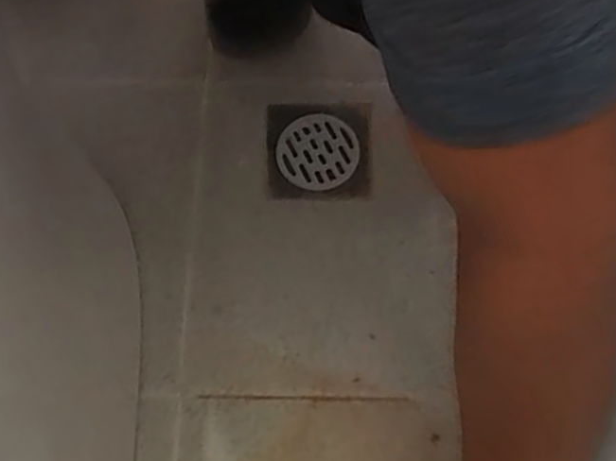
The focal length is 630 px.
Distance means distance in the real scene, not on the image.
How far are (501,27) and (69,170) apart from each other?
0.476 m

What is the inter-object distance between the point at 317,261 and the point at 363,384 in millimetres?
115

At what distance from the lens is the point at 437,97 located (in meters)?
0.212

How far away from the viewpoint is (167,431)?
0.519 metres

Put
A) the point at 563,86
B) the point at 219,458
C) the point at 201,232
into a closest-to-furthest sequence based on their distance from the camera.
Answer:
the point at 563,86 → the point at 219,458 → the point at 201,232

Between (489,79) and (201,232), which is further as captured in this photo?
(201,232)

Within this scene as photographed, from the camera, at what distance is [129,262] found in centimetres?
56.3

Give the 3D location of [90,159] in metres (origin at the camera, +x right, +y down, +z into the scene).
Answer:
(-0.203, -0.067, 0.585)

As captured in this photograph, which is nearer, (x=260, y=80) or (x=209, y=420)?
(x=209, y=420)

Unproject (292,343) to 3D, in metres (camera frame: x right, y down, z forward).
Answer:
(-0.013, 0.097, 0.539)

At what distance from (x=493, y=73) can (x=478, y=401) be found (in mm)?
184

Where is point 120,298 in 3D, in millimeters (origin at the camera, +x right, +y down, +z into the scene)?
(-166, 60, 555)

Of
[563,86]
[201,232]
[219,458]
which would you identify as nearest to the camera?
[563,86]

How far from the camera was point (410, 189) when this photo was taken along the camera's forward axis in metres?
0.569

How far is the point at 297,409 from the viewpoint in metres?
0.522

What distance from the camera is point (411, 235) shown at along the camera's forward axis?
558mm

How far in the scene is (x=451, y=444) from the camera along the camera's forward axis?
50.3cm

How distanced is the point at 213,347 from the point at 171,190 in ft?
0.500

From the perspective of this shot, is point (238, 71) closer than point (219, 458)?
No

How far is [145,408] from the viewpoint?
0.525 meters

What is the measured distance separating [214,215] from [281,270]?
81mm

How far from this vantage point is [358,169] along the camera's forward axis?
58.8cm

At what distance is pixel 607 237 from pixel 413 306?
0.308 metres
